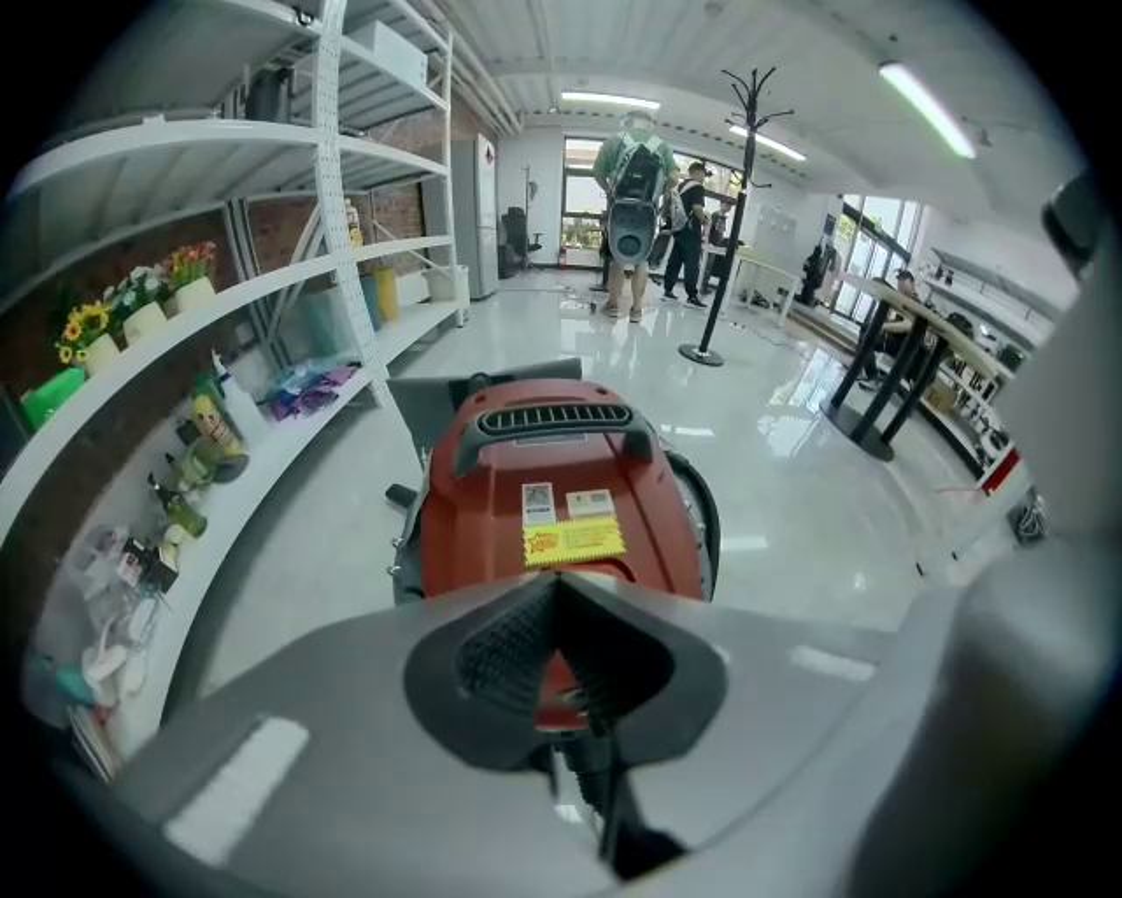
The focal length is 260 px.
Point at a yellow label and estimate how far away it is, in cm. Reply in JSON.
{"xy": [572, 542], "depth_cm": 15.2}
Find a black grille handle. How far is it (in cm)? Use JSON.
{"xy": [553, 421], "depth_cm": 16.2}
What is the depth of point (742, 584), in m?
0.513
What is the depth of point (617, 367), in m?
1.292
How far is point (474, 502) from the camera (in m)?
0.161
